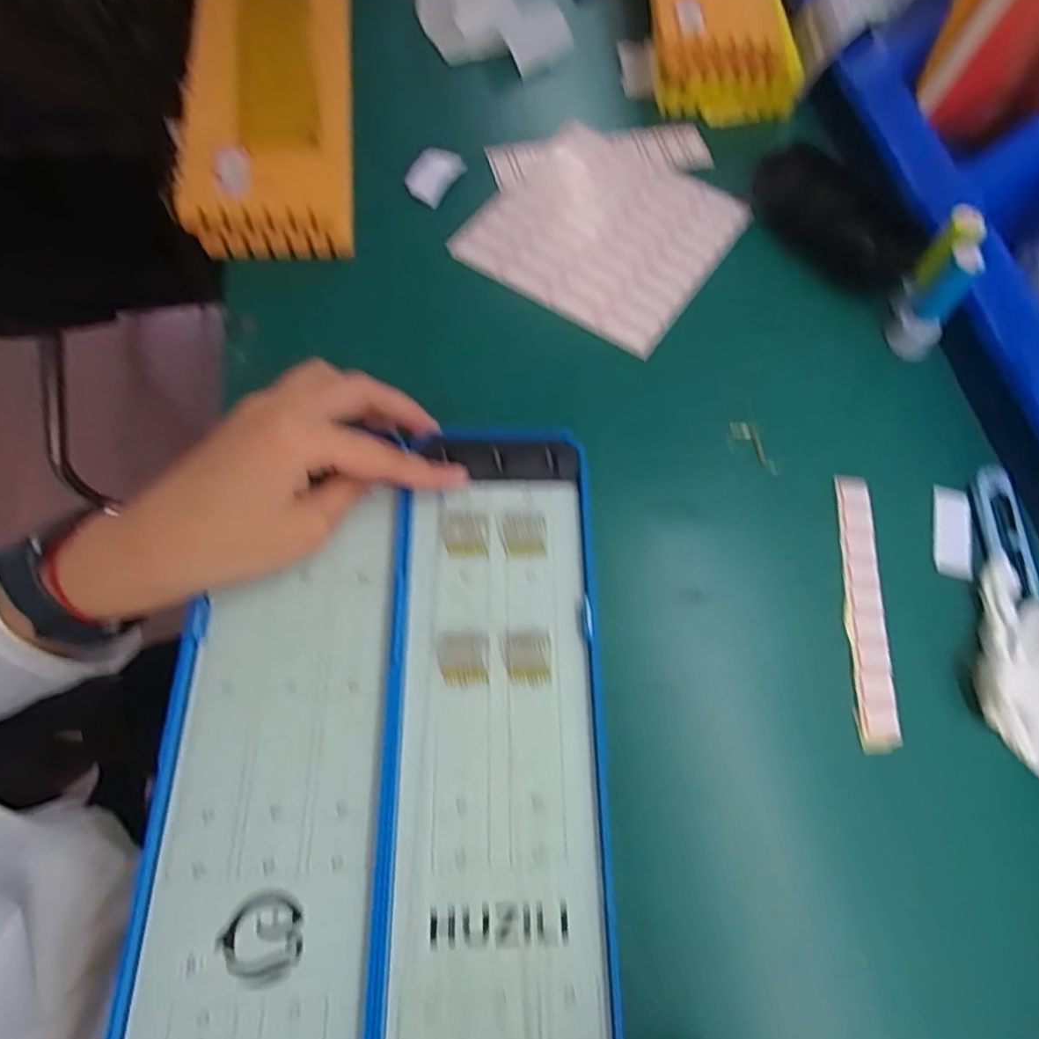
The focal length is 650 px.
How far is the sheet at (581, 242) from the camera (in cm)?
39.9
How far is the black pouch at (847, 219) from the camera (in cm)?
39.3
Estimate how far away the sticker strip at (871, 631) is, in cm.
32.0
